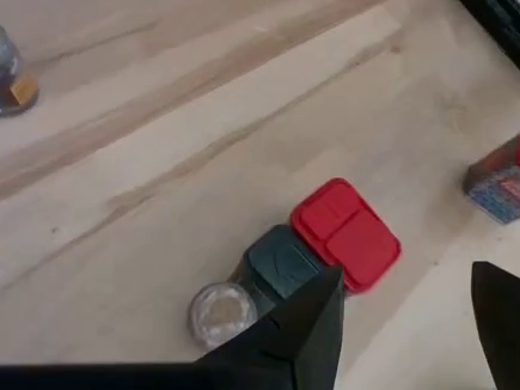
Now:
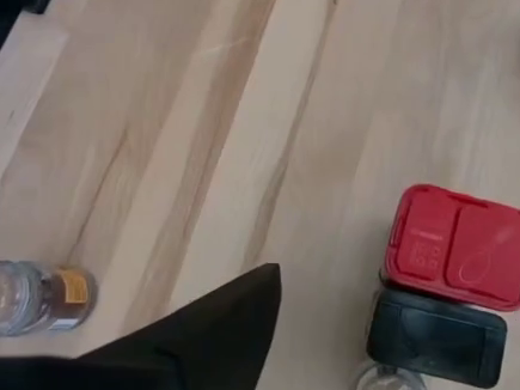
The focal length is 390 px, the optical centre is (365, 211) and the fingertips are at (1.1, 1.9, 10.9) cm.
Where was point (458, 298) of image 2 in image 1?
[327, 262]
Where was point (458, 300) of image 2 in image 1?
[326, 263]
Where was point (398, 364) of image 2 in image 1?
[260, 273]
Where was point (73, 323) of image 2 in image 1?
out of view
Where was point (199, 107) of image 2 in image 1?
[220, 50]
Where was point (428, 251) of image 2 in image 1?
[324, 221]
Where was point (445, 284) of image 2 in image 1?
[324, 247]
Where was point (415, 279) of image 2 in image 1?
[307, 233]
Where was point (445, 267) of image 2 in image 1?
[329, 238]
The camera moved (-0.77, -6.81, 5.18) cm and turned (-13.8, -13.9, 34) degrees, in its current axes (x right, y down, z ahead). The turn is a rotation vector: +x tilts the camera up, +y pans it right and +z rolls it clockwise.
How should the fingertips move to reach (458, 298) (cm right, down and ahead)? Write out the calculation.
Same point in image 1: (327, 262)
Lens distortion: small
Without the rotation = (327, 262) rotated by (13.8, 13.9, -34) degrees = (425, 158)
Shift in y = 158 − 298 = -140 px
Pixels from centre = 158 − 211 = -53 px
Depth = (focal length × move down − pixels from centre × move ahead) ÷ shift = (390 × (-6.81) − (-53) × 5.18) ÷ (-140) = (-2655.9 − (-274.54)) ÷ (-140) = -2381.36 ÷ (-140) = 17.0 cm
Right of the camera = (x − centre x) × depth ÷ focal length = (458 − 365) × 17.0 ÷ 390 = 4.1 cm
Down from the camera = (y − centre y) × depth ÷ focal length = (298 − 211) × 17.0 ÷ 390 = 3.8 cm
Offset = (right, down, depth) − fingertips = (4.1, 3.8, 17.0) − (1.1, 1.9, 10.9) = (3.0, 1.9, 6.1) cm
Between the fingers? no
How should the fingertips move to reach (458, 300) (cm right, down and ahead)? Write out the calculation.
Same point in image 1: (326, 263)
Lens distortion: small
Without the rotation = (326, 263) rotated by (13.8, 13.9, -34) degrees = (425, 159)
Shift in y = 159 − 300 = -141 px
Pixels from centre = 159 − 211 = -52 px
Depth = (focal length × move down − pixels from centre × move ahead) ÷ shift = (390 × (-6.81) − (-52) × 5.18) ÷ (-141) = (-2655.9 − (-269.36)) ÷ (-141) = -2386.54 ÷ (-141) = 16.9 cm
Right of the camera = (x − centre x) × depth ÷ focal length = (458 − 365) × 16.9 ÷ 390 = 4.0 cm
Down from the camera = (y − centre y) × depth ÷ focal length = (300 − 211) × 16.9 ÷ 390 = 3.9 cm
Offset = (right, down, depth) − fingertips = (4.0, 3.9, 16.9) − (1.1, 1.9, 10.9) = (2.9, 2.0, 6.0) cm
Between the fingers? no
